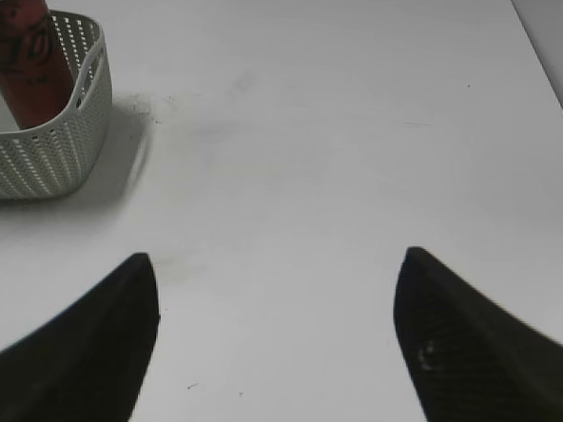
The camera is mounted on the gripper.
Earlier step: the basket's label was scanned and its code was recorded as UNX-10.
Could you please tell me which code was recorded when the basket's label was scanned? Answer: The recorded code was UNX-10.
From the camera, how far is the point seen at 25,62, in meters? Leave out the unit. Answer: 0.32
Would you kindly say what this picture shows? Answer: It shows a gripper's view of a pale surface with a partly visible basket holding a dark reddish item.
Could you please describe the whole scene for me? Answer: A mostly empty, pale surface fills the view, with a few small dark marks on it. At the upper left, partly out of view, is a light grey basket with small holes, holding a dark reddish-brown item. Two dark, blurry gripper fingers reach in from the bottom corners.
